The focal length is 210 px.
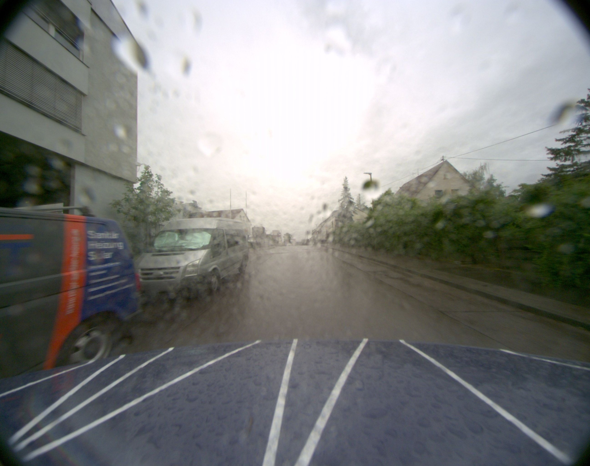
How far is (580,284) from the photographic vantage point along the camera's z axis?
4481 mm

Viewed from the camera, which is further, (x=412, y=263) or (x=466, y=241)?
(x=412, y=263)

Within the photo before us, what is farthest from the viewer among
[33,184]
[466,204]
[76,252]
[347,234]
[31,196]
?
[347,234]

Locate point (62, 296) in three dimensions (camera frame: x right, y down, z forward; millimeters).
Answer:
(-2379, 618, 2107)

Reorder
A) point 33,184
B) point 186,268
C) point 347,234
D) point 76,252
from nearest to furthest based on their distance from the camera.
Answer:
point 76,252 < point 186,268 < point 33,184 < point 347,234

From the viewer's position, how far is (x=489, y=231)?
9695mm

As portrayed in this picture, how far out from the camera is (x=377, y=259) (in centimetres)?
1234

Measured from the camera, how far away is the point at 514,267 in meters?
6.18

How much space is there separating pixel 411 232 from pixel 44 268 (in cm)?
1201

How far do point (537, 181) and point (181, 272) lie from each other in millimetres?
40842

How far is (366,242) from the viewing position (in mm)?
18785

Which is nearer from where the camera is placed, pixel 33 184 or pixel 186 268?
pixel 186 268

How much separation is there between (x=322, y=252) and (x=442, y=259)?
1149cm

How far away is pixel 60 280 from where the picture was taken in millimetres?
2140

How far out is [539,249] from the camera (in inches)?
199

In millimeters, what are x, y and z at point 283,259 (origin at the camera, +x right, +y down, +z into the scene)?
(-868, 1656, 14047)

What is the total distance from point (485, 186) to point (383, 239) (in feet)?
117

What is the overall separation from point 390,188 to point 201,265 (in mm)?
18546

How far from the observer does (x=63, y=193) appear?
44.9ft

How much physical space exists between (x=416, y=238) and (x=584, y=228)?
6.21 m

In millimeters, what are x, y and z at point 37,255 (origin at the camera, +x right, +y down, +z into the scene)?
(-2493, 197, 1994)

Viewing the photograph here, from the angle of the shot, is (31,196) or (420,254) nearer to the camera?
(420,254)

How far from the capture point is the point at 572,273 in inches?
181
